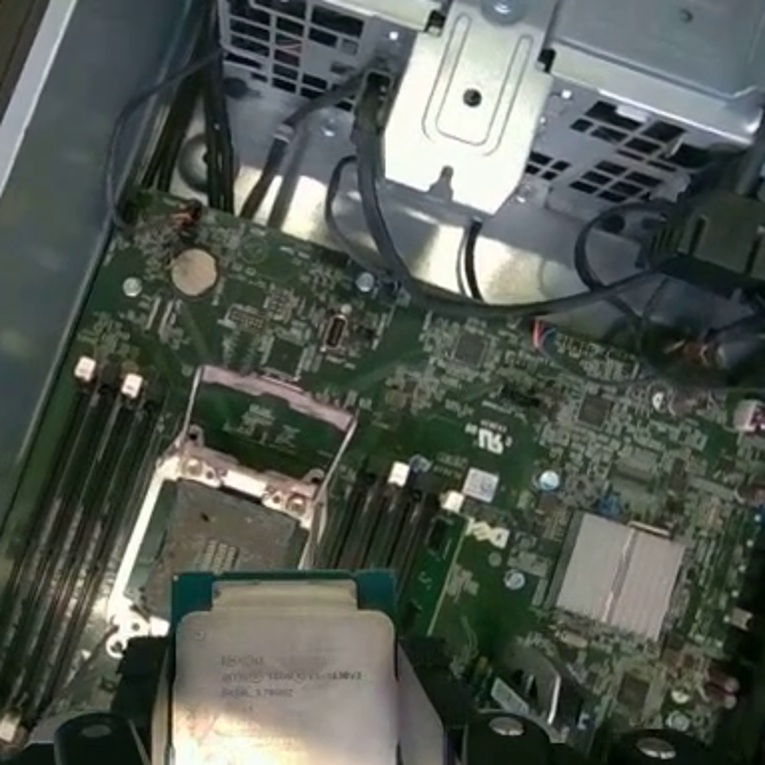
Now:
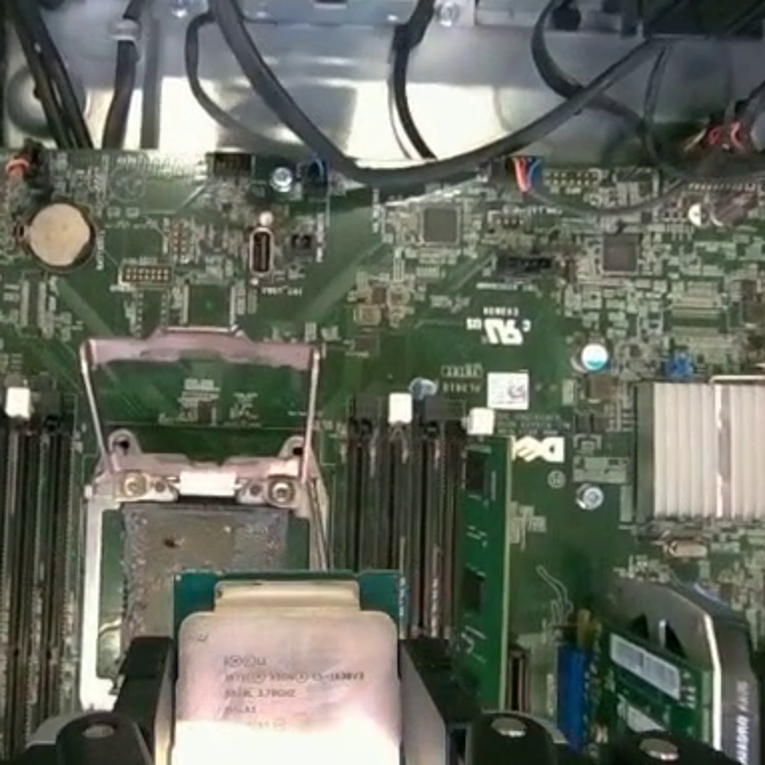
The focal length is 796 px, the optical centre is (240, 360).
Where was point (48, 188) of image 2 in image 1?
[194, 234]
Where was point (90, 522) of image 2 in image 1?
[153, 484]
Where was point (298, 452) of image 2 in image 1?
[316, 481]
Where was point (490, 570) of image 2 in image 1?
[425, 606]
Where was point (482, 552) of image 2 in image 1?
[424, 592]
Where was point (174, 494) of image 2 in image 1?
[219, 483]
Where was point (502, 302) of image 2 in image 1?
[496, 420]
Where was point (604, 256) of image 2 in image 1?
[581, 409]
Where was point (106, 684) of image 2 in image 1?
[129, 602]
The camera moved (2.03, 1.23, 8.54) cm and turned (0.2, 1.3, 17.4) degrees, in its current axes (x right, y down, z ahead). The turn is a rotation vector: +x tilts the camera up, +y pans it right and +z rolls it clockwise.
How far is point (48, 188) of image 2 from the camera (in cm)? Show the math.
In image 1: (194, 234)
Lens distortion: small
Corrected for the turn = (194, 234) rotated by (-0.2, -1.3, -17.4) degrees = (141, 259)
Parallax in x = 141 - 48 = 93 px
Pixels from centre = 141 - 240 = -99 px
Depth = (focal length · move right - pixels from centre · move ahead) / parallax = (796 · 2.03 - (-99) · 8.54) / 93 = (1615.88 - (-845.46)) / 93 = 2461.34 / 93 = 26.5 cm
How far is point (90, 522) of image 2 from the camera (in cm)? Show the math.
In image 1: (153, 484)
Lens distortion: small
Corrected for the turn = (153, 484) rotated by (-0.2, -1.3, -17.4) degrees = (177, 510)
Parallax in x = 177 - 90 = 87 px
Pixels from centre = 177 - 240 = -63 px
Depth = (focal length · move right - pixels from centre · move ahead) / parallax = (796 · 2.03 - (-63) · 8.54) / 87 = (1615.88 - (-538.02)) / 87 = 2153.9 / 87 = 24.8 cm
